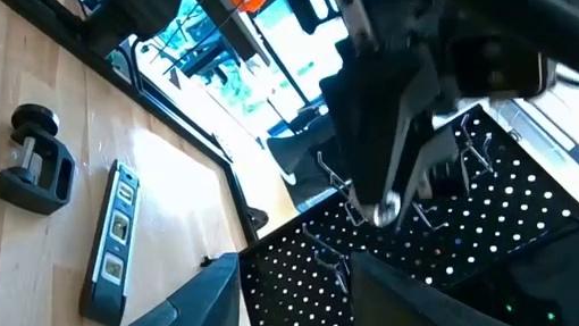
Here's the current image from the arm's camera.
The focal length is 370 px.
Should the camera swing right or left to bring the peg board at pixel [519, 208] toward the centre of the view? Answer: Right.
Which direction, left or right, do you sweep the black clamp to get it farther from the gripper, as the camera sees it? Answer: Left.
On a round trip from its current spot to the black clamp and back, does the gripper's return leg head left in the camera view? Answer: No.
